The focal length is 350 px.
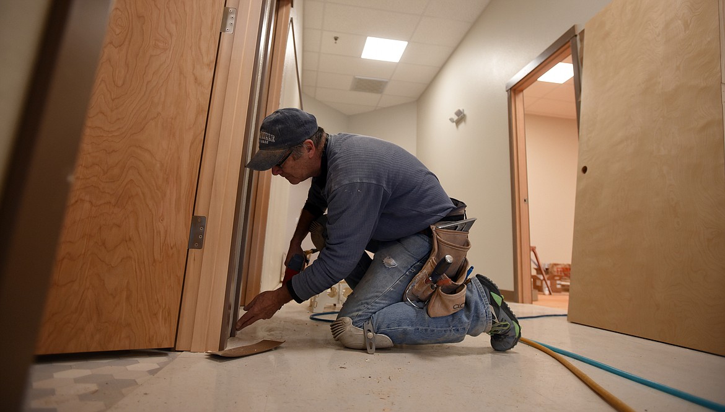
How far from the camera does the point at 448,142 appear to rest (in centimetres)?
458

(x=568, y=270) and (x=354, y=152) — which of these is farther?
(x=568, y=270)

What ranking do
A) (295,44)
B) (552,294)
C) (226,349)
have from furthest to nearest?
(552,294), (295,44), (226,349)

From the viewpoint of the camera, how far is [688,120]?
5.03ft

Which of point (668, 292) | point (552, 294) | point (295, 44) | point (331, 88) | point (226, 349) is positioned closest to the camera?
point (226, 349)

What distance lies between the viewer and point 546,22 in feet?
9.00

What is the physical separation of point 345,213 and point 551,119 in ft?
19.7

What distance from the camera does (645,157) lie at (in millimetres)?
1717

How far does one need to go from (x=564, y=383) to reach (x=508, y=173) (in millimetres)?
2513

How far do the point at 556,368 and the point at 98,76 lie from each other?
1.58 m

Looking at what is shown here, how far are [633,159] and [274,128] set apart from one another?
69.9 inches

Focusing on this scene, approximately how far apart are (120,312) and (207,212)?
359 millimetres

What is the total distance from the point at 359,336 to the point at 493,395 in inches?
20.4

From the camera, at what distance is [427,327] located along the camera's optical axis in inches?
48.9

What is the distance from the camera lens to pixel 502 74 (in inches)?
134

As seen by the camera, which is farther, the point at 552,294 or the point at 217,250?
the point at 552,294

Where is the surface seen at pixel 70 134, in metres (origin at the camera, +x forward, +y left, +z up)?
(0.33, 0.27, 0.07)

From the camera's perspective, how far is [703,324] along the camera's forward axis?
4.57 ft

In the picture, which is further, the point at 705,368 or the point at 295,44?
the point at 295,44

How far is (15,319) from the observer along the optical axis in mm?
292

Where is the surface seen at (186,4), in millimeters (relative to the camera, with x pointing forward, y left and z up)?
(1139, 569, 654)

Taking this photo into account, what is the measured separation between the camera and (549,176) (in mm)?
5789

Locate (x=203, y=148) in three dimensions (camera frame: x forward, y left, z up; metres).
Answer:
(1.14, 0.51, 0.19)
